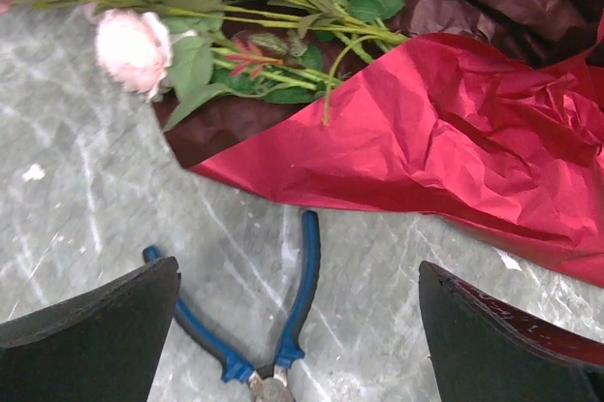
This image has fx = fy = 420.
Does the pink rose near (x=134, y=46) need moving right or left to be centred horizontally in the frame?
right

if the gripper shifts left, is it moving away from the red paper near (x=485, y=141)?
yes

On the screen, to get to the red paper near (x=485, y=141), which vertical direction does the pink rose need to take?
down

